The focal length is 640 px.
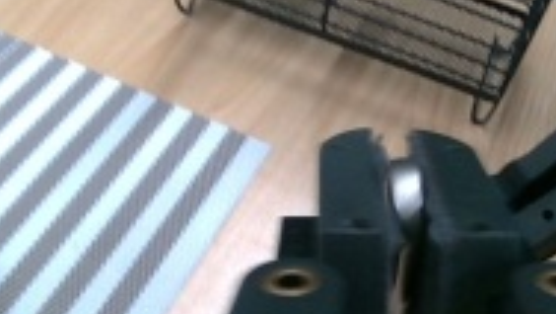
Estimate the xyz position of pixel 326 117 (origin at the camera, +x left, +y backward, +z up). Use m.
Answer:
(-0.028, -0.365, 0.022)

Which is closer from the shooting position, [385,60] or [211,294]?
[211,294]

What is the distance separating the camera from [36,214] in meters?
0.319

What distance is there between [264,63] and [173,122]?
68 millimetres

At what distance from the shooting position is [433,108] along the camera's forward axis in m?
0.371

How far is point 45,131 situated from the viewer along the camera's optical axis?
35.0cm

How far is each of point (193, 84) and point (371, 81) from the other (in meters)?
0.103

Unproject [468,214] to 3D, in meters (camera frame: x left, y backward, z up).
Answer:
(-0.026, -0.084, -0.008)

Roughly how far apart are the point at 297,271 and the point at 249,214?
0.806 feet

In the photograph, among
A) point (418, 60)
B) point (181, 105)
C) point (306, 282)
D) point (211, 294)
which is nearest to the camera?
point (306, 282)

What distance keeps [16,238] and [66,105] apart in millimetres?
83

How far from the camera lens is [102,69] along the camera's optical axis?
0.379m

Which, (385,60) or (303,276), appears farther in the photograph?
(385,60)

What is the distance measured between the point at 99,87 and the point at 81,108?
0.017 m

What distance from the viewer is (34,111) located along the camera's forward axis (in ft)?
1.176

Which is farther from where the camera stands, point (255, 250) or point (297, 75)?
point (297, 75)

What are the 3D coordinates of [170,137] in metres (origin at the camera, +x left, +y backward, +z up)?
(0.056, -0.350, 0.010)

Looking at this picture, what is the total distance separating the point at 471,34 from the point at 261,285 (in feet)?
1.196

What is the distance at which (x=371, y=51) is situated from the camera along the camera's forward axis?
0.370 m

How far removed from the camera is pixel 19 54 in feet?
1.260

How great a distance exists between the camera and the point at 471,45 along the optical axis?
15.70 inches

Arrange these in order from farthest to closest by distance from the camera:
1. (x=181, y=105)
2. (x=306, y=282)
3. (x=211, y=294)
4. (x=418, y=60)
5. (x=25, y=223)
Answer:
(x=418, y=60) > (x=181, y=105) > (x=25, y=223) > (x=211, y=294) > (x=306, y=282)

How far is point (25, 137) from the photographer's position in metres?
0.347
